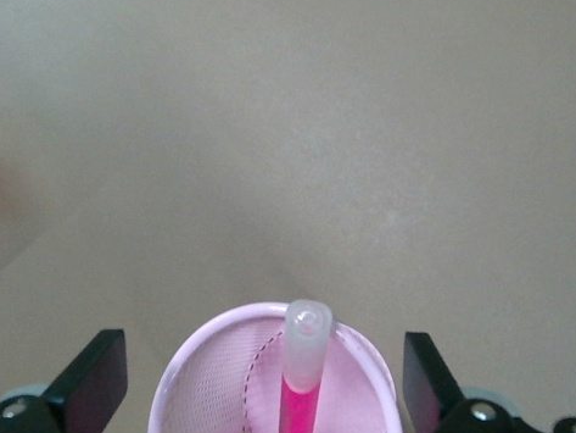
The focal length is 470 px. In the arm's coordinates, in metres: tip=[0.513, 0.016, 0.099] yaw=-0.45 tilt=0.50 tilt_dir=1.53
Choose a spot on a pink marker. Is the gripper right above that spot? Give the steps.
Pink marker: at (309, 317)
Going straight down, the gripper lands at: (317, 360)
Gap right in the image ≈ 0.017 m
Gap up in the image ≈ 0.013 m
Image right, in the arm's axes = (cos(yaw), sin(yaw)) = (cos(-0.45), sin(-0.45)) = (0.900, -0.435)
Image up, in the arm's axes = (-sin(yaw), cos(yaw)) = (0.435, 0.900)
Move = gap right · image right + gap up · image up = 0.017 · (0.900, -0.435) + 0.013 · (0.435, 0.900) = (0.021, 0.004) m
Goal = tip + move = (0.513, 0.016) + (0.021, 0.004) = (0.534, 0.020) m
Distance to move = √(0.021² + 0.004²) = 0.021 m
Lined up (within 0.02 m)? 0.021 ≥ 0.02, so no
